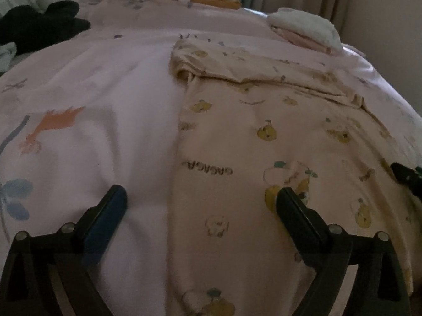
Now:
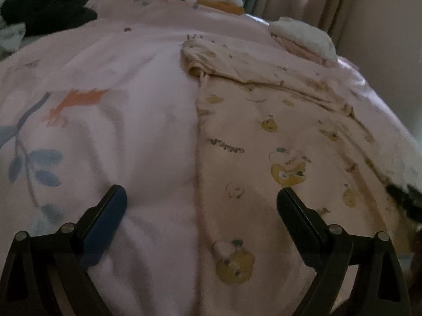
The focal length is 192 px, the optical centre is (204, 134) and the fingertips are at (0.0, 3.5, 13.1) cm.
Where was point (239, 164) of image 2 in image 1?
[225, 190]
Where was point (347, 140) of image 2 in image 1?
[360, 140]
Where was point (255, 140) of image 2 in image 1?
[248, 154]
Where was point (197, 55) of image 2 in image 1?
[186, 56]
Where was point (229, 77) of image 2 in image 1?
[222, 77]
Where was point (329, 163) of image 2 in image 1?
[339, 173]
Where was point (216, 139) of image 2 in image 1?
[195, 161]
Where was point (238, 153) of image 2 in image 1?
[225, 175]
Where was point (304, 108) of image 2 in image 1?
[309, 106]
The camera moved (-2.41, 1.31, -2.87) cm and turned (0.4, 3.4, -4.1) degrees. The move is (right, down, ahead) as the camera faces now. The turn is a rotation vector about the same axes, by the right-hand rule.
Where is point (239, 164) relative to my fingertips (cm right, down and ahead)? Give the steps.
In image 1: (225, 190)
Lens distortion: small
Corrected for the turn = (225, 190) rotated by (-0.4, -3.4, 4.1) degrees = (209, 192)
Disparity in x = 209 − 239 = -30 px
Pixels from centre = 209 − 204 = 5 px
Depth = (focal length × move right − pixels from centre × move ahead) ÷ disparity = (192 × (-2.41) − 5 × (-2.87)) ÷ (-30) = (-462.72 − (-14.35)) ÷ (-30) = -448.37 ÷ (-30) = 14.9 cm
Right of the camera ≈ 2.7 cm
Down from the camera ≈ 2.5 cm
From the fingertips = (right, down, depth) − fingertips = (2.7, 2.5, 14.9) − (0.0, 3.5, 13.1) = (2.7, -1.0, 1.8) cm
Would the fingertips close on that exact spot? no
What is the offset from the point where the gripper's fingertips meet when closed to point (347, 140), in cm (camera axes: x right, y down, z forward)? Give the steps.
In image 1: (360, 140)
Lens distortion: too large to triangulate
Depth ≈ 23.2 cm
Right of the camera ≈ 21.5 cm
Down from the camera ≈ 1.0 cm
From the fingertips = (right, down, depth) − fingertips = (21.5, 1.0, 23.2) − (0.0, 3.5, 13.1) = (21.5, -2.5, 10.1) cm
Would the fingertips close on that exact spot? no
